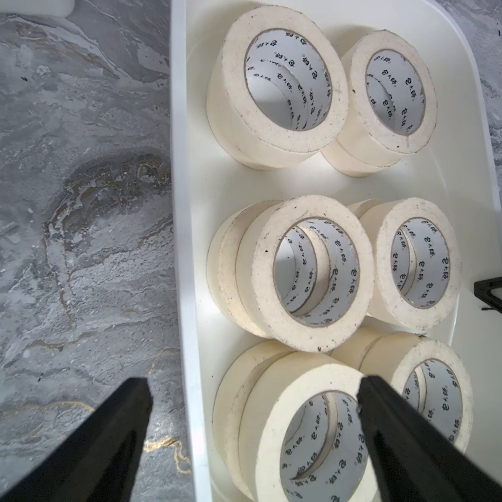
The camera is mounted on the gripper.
(1) What forward advance puts the fingertips level with the roll located at (263, 278)?
Options: 9.7 centimetres | 14.5 centimetres
Solution: 9.7 centimetres
(2) Lateral offset, tool tip to the roll located at (263, 278) in centimetres?
Solution: Right 0.6 centimetres.
